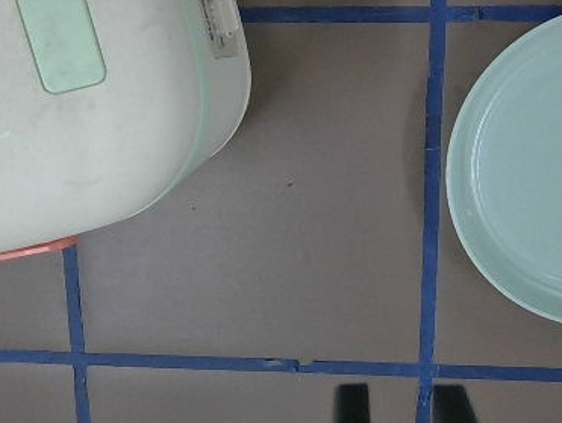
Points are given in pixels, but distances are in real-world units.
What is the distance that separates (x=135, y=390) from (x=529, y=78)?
34.9cm

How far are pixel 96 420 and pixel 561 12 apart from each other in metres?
0.43

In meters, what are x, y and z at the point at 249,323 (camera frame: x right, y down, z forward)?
(-0.022, 0.078, 0.498)

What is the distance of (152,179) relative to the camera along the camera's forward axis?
0.30 metres

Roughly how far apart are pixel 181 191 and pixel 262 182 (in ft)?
0.18

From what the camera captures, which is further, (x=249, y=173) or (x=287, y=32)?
(x=249, y=173)

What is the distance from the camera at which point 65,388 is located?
53.5 cm

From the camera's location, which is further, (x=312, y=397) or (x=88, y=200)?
(x=312, y=397)

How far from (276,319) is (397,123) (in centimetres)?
16.0

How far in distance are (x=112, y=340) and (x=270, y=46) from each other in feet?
0.78

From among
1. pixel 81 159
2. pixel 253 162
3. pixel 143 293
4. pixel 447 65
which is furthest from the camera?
pixel 143 293

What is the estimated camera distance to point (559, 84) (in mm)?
412

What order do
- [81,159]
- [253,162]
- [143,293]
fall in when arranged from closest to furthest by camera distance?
[81,159] → [253,162] → [143,293]

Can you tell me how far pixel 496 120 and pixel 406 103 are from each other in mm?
58

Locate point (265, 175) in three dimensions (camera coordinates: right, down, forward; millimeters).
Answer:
(-10, -24, 469)

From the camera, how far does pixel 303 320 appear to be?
0.49 meters

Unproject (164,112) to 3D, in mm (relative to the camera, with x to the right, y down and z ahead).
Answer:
(-46, -40, 285)

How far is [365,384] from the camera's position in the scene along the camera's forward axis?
49.7 cm

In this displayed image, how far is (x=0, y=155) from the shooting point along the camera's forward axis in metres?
0.29

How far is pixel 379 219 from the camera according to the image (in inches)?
18.27

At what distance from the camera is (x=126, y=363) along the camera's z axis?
52.2cm

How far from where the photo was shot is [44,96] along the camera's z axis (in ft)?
0.92

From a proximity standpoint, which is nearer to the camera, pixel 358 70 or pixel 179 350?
pixel 358 70
